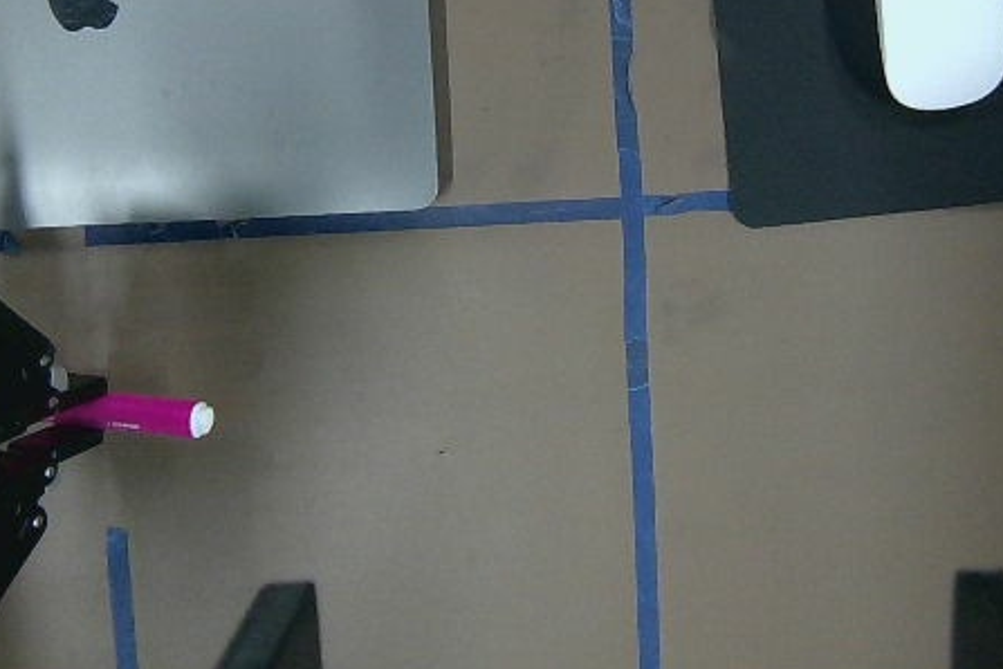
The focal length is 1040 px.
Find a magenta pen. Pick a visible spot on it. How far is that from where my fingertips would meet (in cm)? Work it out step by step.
Where the fingertips would meet: pixel (629, 603), depth ≈ 16.0 cm
Magenta pen: pixel (131, 414), depth ≈ 42.5 cm
Ahead = object depth - fingertip depth = 42.5 - 16.0 = 26.5 cm
Right of the fingertips ≈ -18.3 cm
Down from the fingertips ≈ 1.8 cm
Total distance = √(ahead² + right² + down²) = √(26.5² + (-18.3)² + 1.8²) = 32.3 cm
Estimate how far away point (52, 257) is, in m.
0.47
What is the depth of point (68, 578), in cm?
47.9
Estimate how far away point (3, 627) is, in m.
0.48
